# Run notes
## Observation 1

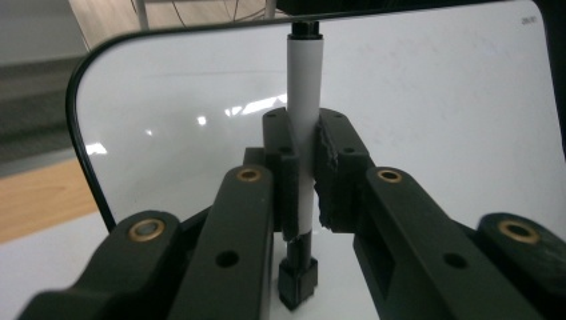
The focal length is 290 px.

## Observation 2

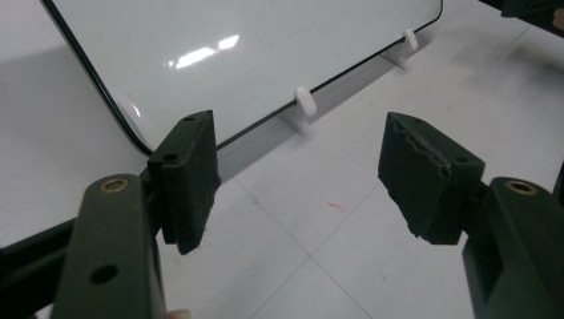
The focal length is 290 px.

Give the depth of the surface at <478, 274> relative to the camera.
About 7.1 centimetres

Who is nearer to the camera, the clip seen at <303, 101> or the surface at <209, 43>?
The surface at <209, 43>

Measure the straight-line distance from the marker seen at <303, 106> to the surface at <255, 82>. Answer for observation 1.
About 4.6 centimetres

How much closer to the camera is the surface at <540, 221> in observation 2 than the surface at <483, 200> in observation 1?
16.2 centimetres

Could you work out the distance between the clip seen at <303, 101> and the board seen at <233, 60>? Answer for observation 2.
About 5.9 centimetres

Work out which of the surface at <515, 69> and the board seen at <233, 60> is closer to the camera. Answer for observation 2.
The board seen at <233, 60>

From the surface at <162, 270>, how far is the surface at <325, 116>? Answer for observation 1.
About 7.3 centimetres

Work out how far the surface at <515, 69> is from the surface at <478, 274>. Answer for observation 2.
About 42.8 centimetres

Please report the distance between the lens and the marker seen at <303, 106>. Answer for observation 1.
About 9.9 centimetres

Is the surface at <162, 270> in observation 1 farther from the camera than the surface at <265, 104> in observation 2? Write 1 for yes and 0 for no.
0

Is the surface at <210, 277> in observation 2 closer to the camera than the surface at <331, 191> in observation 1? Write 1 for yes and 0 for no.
0

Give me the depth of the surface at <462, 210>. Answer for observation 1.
About 21.1 centimetres

